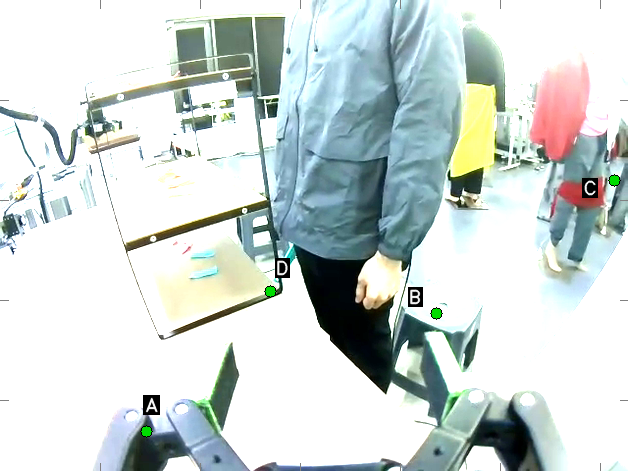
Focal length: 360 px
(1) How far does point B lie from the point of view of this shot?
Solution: 47.5 inches
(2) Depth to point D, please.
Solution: 22.7 inches
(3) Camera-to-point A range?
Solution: 3.4 inches
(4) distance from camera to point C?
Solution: 84.0 inches
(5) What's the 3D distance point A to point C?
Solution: 130.7 inches
